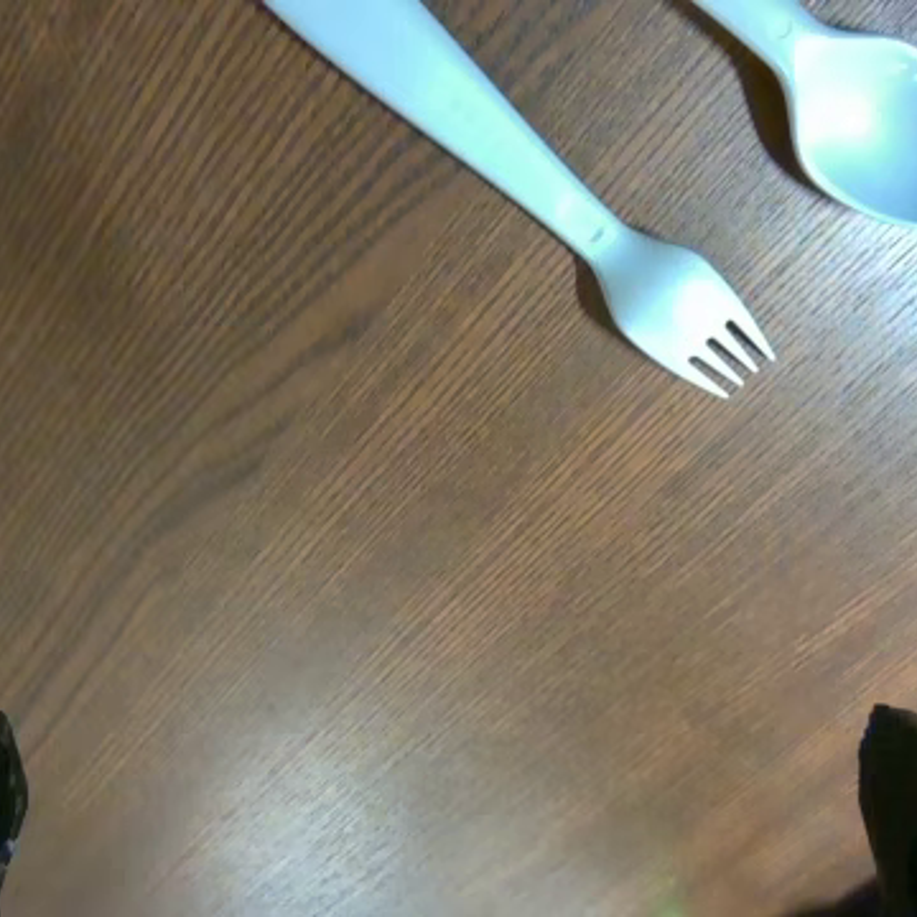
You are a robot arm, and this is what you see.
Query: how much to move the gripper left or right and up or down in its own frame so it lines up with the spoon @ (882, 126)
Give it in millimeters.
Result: 104mm to the right / 62mm up.
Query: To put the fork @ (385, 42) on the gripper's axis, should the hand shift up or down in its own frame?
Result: Up.
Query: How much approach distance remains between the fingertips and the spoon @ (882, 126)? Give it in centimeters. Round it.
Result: 13cm.
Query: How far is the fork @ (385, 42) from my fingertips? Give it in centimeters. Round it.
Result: 15cm.
